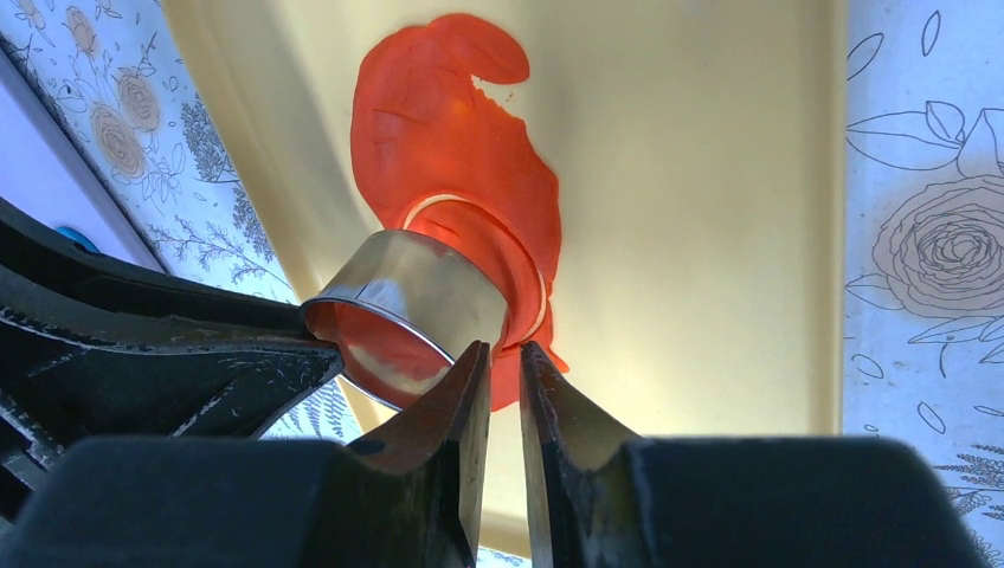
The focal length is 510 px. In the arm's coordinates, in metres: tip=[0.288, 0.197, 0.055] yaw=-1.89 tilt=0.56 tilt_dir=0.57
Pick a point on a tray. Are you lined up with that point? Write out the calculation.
Tray: at (677, 103)
Where the gripper would land: (564, 277)
Error right in the picture ≈ 0.031 m
Error up in the picture ≈ 0.063 m
Picture right, in the arm's axes = (cos(yaw), sin(yaw)) = (cos(-1.89), sin(-1.89)) = (-0.314, -0.949)
Picture up, in the arm's axes = (-sin(yaw), cos(yaw)) = (0.949, -0.314)
Move = error right × picture right + error up × picture up = 0.031 × (-0.314, -0.949) + 0.063 × (0.949, -0.314) = (0.050, -0.049) m
Target = tip + move = (0.288, 0.197) + (0.050, -0.049) = (0.338, 0.148) m
Length of the move = √(0.050² + (-0.049)²) = 0.070 m
Lined up (within 0.02 m)? 0.070 ≥ 0.02, so no
